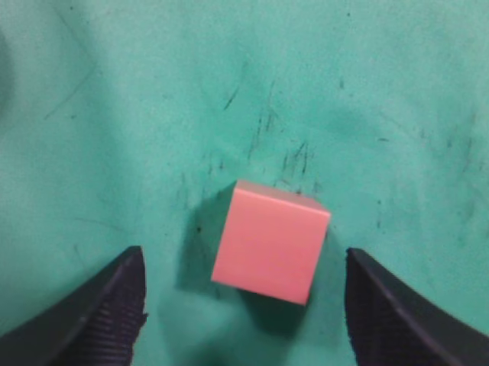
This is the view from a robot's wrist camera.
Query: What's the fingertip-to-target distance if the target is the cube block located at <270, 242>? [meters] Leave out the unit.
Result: 0.010
